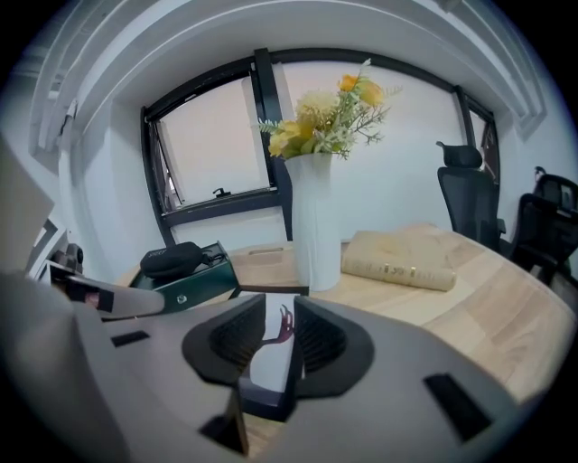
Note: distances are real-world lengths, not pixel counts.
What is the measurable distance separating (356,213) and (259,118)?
0.760 metres

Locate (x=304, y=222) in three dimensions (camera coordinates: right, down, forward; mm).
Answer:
(33, -14, 209)

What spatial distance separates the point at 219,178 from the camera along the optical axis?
33.42 inches

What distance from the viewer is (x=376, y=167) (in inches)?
25.62

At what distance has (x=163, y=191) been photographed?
2.486 ft

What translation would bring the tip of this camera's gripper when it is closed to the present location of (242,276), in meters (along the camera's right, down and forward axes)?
(-0.096, 0.062, 0.221)

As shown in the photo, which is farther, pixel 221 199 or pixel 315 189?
pixel 221 199

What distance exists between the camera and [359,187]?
0.695m

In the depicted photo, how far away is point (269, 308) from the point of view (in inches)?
8.12

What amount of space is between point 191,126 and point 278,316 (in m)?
1.156

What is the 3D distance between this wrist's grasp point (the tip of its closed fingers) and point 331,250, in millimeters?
142

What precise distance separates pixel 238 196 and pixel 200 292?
59.6 cm

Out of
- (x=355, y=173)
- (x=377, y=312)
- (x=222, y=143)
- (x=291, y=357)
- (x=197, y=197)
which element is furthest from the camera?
(x=197, y=197)

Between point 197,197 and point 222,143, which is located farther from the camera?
point 197,197

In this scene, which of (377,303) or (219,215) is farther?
(219,215)

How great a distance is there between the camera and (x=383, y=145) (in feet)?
1.971

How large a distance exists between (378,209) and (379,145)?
0.379m

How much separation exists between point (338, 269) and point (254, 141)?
84.8 cm

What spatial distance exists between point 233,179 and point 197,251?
0.747m

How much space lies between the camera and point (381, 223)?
76.1 cm

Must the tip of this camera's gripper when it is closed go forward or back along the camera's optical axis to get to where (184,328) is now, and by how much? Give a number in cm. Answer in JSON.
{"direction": "back", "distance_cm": 6.1}

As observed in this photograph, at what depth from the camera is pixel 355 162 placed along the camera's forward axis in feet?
2.136

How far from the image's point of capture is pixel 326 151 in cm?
16.7

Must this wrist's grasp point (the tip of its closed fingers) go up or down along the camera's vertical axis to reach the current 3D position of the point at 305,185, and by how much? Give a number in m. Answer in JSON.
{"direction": "up", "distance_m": 0.120}

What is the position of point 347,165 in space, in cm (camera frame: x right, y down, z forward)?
(34.8, -35.4, 66.1)

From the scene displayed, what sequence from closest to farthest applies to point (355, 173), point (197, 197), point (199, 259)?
point (199, 259) → point (355, 173) → point (197, 197)

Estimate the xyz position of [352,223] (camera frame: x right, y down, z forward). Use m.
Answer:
(0.419, -0.043, 0.771)
